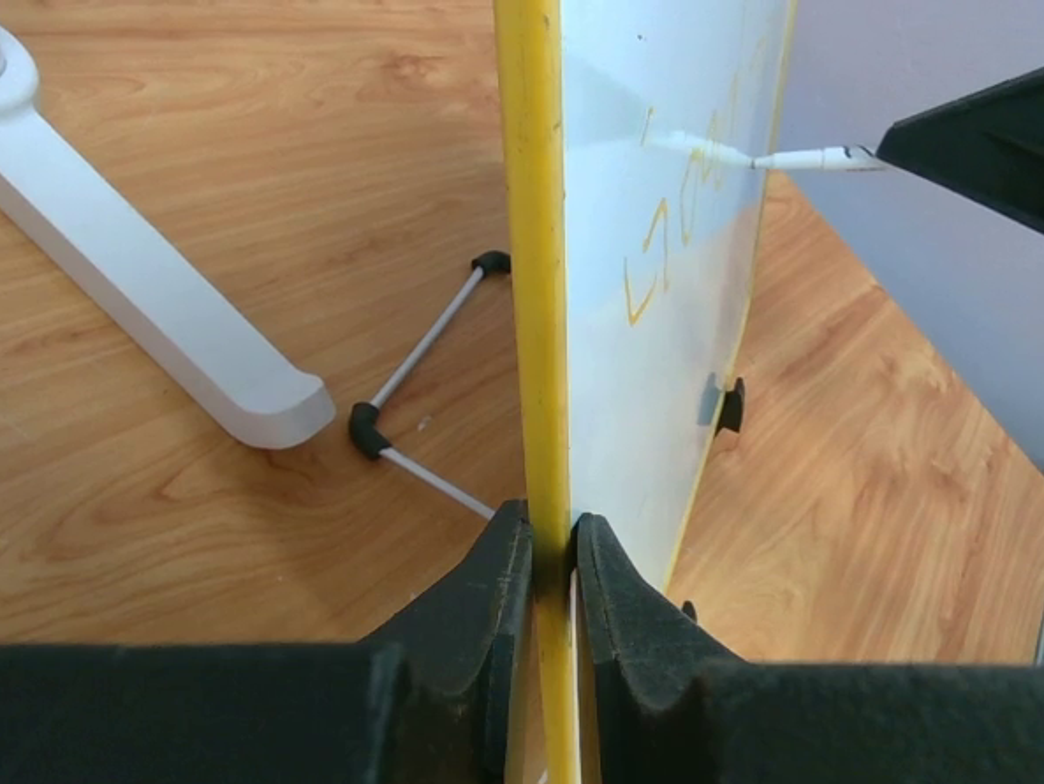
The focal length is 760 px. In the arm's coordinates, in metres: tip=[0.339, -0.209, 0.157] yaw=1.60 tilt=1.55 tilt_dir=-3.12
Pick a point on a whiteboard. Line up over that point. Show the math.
Whiteboard: pixel (671, 62)
Where the gripper would land: (553, 525)
Error right in the image ≈ -0.014 m (as if seen from straight overhead; perspective puts the point's pixel right of the landing spot)
Error up in the image ≈ 0.057 m
Image right, in the arm's axes = (cos(yaw), sin(yaw)) = (cos(1.60), sin(1.60)) = (-0.029, 1.000)
Image up, in the arm's axes = (-sin(yaw), cos(yaw)) = (-1.000, -0.029)
Move = error right × image right + error up × image up = -0.014 × (-0.029, 1.000) + 0.057 × (-1.000, -0.029) = (-0.057, -0.016) m
Goal = tip + move = (0.339, -0.209) + (-0.057, -0.016) = (0.282, -0.225) m
Length of the move = √((-0.057)² + (-0.016)²) = 0.059 m
Already lined up (within 0.02 m)? 0.059 ≥ 0.02, so no
